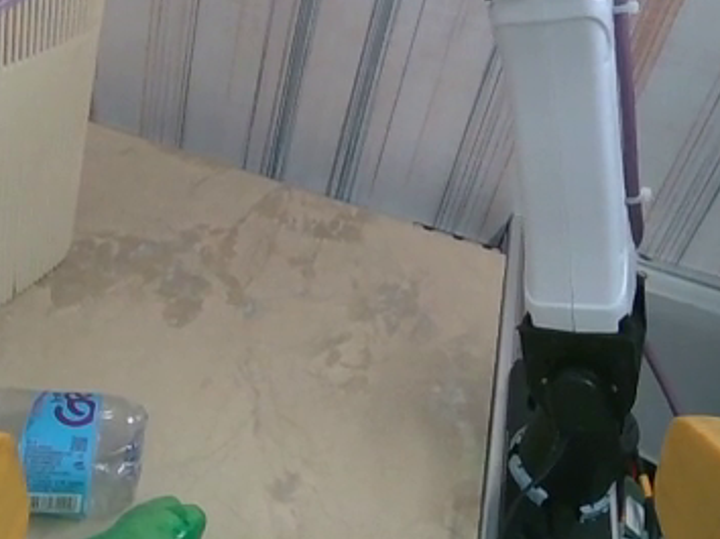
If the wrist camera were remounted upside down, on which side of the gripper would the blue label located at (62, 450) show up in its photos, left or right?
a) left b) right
b
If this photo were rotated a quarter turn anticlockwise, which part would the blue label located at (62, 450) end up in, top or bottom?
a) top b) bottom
b
